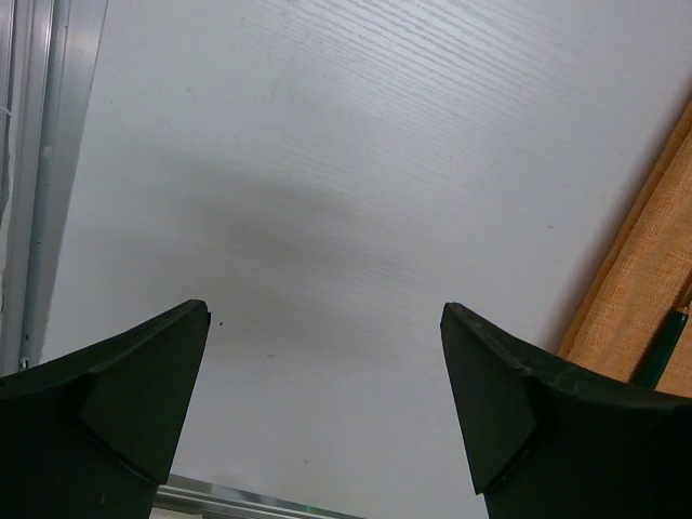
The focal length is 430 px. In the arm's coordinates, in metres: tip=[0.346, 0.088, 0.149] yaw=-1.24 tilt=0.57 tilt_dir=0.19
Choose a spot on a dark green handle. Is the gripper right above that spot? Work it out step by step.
Dark green handle: pixel (650, 370)
Where the gripper would land: (313, 223)
Offset right in the image ~ 0.254 m
Offset up in the image ~ -0.117 m
Image right, in the arm's axes = (cos(yaw), sin(yaw)) = (cos(-1.24), sin(-1.24)) = (0.325, -0.946)
Image up, in the arm's axes = (-sin(yaw), cos(yaw)) = (0.946, 0.325)
Move = offset right * image right + offset up * image up = 0.254 * (0.325, -0.946) + (-0.117) * (0.946, 0.325) = (-0.028, -0.278) m
Target = tip + move = (0.346, 0.088) + (-0.028, -0.278) = (0.318, -0.190) m
Distance to move = sqrt((-0.028)**2 + (-0.278)**2) = 0.279 m
Lined up (within 0.02 m)? 0.279 >= 0.02, so no
